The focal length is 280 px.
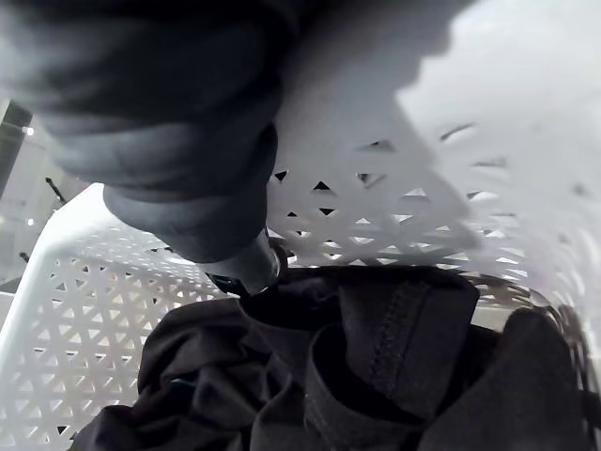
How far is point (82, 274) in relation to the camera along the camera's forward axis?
0.660ft

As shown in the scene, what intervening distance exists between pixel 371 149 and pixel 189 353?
0.176 meters

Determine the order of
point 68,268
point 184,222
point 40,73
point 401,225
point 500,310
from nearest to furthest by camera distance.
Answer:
1. point 40,73
2. point 184,222
3. point 401,225
4. point 500,310
5. point 68,268

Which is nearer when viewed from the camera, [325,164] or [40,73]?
[40,73]

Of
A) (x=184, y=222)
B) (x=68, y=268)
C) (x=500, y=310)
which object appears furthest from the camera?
(x=68, y=268)

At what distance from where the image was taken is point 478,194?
7.3 centimetres

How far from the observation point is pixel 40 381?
0.595ft

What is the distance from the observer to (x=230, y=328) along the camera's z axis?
0.613ft

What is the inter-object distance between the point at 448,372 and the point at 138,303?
0.221 meters

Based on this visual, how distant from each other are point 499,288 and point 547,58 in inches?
4.33

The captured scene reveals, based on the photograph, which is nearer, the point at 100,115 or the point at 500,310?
the point at 100,115

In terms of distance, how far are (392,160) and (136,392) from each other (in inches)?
9.90

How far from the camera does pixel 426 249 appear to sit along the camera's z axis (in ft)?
0.347

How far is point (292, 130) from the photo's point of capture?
6.4 centimetres

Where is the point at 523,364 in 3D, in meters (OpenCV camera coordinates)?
(0.065, 0.036, 0.079)

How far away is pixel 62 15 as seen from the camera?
0.114ft

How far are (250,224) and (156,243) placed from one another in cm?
10.5

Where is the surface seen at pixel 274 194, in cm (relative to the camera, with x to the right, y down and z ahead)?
(-0.5, -1.3, 8.7)

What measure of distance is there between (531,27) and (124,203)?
0.083m

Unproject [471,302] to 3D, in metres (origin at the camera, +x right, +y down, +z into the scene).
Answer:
(0.062, 0.023, 0.097)

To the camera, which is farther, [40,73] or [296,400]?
[296,400]

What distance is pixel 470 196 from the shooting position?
0.074 meters

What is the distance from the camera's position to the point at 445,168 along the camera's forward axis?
0.066 meters
